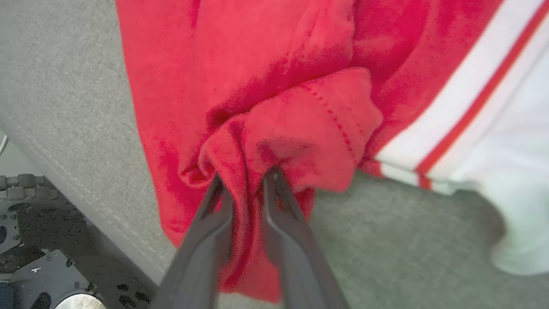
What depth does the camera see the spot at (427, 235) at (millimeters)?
110 millimeters
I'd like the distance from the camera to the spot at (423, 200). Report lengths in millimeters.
112 millimeters
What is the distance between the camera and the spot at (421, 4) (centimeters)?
11.8 centimeters
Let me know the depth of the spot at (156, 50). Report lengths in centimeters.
13.8 centimeters
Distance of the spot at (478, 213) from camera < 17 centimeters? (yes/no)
yes
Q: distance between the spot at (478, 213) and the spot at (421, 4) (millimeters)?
79 millimeters
